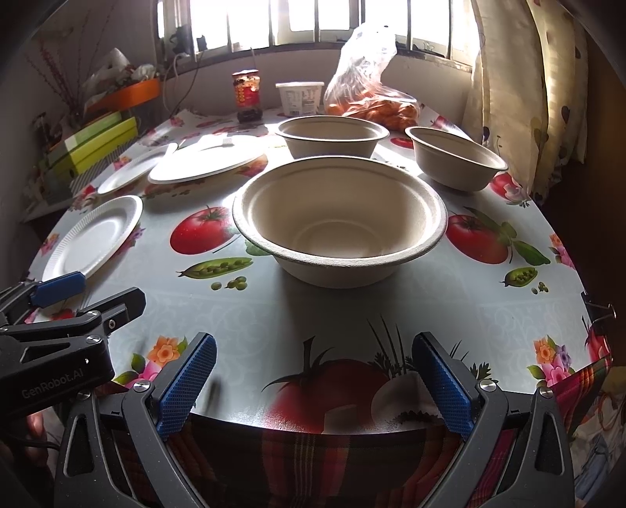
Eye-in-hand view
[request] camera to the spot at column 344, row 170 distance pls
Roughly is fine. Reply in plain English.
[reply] The depth is 0.19 m.
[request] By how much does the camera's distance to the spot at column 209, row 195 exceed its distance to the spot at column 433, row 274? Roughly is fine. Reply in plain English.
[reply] I'd say 0.09 m.
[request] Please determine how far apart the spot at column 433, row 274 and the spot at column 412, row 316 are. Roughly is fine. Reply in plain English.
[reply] Close to 0.04 m.
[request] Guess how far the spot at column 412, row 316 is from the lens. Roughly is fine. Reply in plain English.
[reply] Around 0.13 m.
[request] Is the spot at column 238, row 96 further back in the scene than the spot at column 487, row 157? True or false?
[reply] true
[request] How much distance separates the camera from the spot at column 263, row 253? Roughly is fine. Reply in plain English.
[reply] I'd say 0.17 m.
